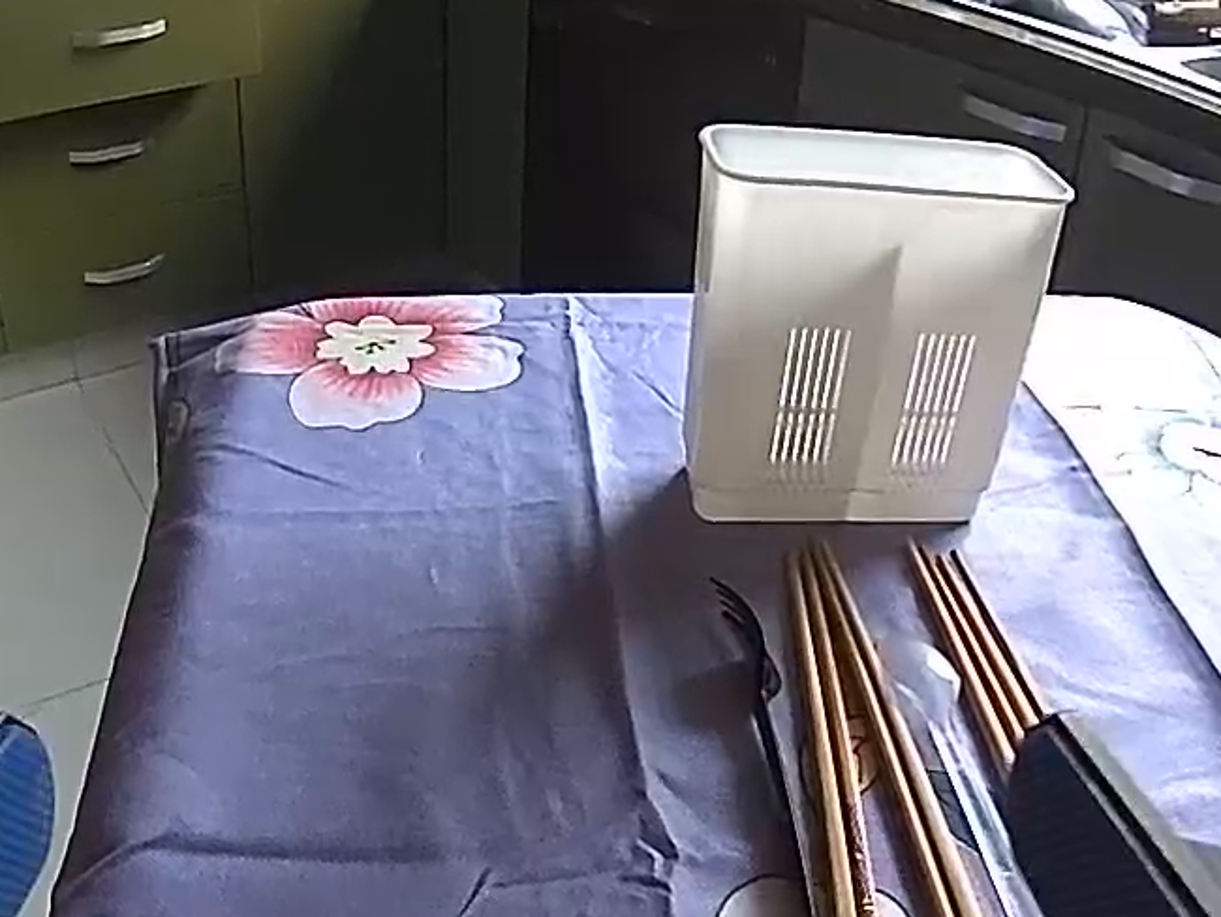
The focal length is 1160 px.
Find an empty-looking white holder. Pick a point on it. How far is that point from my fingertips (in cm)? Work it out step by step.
Where the fingertips would meet: pixel (522, 708), depth ≈ 13.1 cm
Empty-looking white holder: pixel (865, 273), depth ≈ 43.5 cm
Forward = object depth − fingertip depth = 43.5 − 13.1 = 30.4 cm
Right of the fingertips ≈ 13.3 cm
Down from the fingertips ≈ -8.7 cm
Total distance = √(forward² + right² + down²) = √(30.4² + 13.3² + (-8.7)²) = 34.3 cm
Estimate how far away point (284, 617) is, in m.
0.443
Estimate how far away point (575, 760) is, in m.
0.382
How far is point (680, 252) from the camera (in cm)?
168.4
